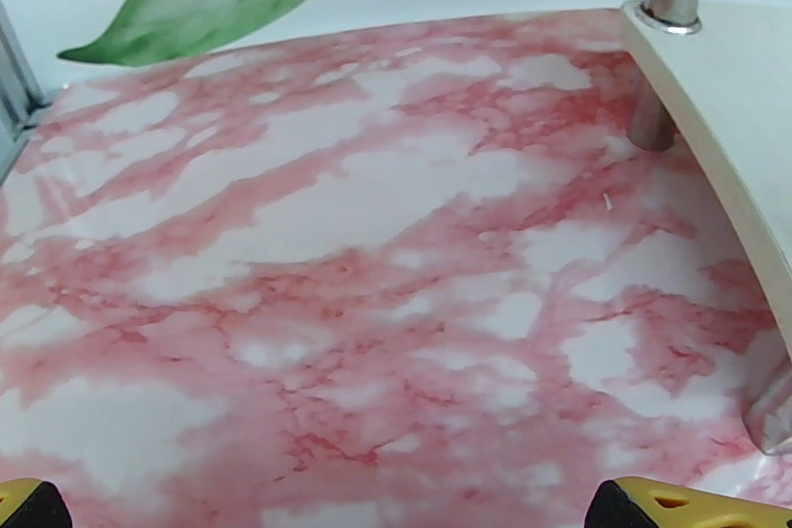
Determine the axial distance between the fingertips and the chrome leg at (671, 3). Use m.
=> 0.154 m
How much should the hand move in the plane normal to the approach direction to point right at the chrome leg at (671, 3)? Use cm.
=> right by 15.4 cm, then up by 7.3 cm
